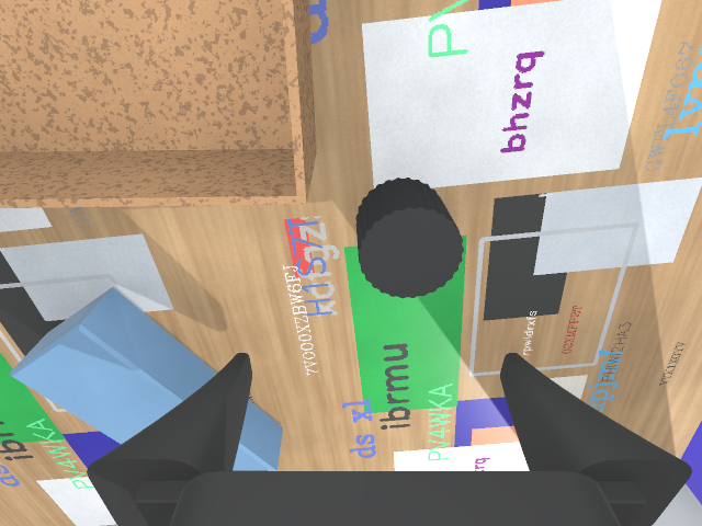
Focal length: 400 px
Tell me: point (x=244, y=300) or the cap seen at (x=407, y=239), which is nearer the camera?
=> The cap seen at (x=407, y=239) is closer to the camera.
farther from camera: the block seen at (x=131, y=377) or point (x=383, y=407)?
=> point (x=383, y=407)
Which object has the greater depth, point (x=34, y=498) or point (x=247, y=323)?
=> Probably point (x=34, y=498).
How far does point (x=119, y=288) lie from the point of view of this shot (inches)?
=> 6.0 inches.
I want to know how far point (x=298, y=438) is from the camera. (in inches)
=> Somewhere near 8.0 inches.
